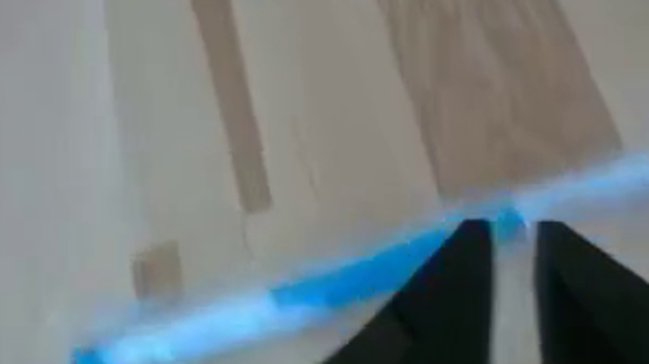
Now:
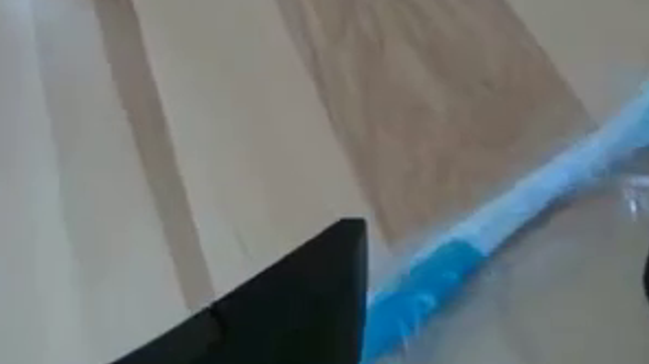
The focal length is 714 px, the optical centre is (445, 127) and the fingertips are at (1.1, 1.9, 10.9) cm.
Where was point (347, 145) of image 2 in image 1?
[413, 94]
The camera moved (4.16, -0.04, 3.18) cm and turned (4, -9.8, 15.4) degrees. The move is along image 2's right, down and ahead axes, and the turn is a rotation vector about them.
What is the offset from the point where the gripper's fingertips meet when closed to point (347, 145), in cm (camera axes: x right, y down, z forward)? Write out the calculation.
In image 1: (413, 94)
Lens distortion: small
Without the rotation = (413, 94) rotated by (-4, 9.8, -15.4) degrees = (533, 137)
Parallax in x = 533 - 347 = 186 px
Pixels from centre = 533 - 445 = 88 px
Depth = (focal length * move right - pixels from centre * move ahead) / parallax = (714 * 4.16 - 88 * 3.18) / 186 = (2970.24 - 279.84) / 186 = 2690.4 / 186 = 14.5 cm
Right of the camera = (x - centre x) * depth / focal length = (347 - 445) * 14.5 / 714 = -2.0 cm
Down from the camera = (y - centre y) * depth / focal length = (145 - 127) * 14.5 / 714 = 0.4 cm
From the fingertips = (right, down, depth) - fingertips = (-2.0, 0.4, 14.5) - (1.1, 1.9, 10.9) = (-3.1, -1.5, 3.6) cm
Between the fingers? no
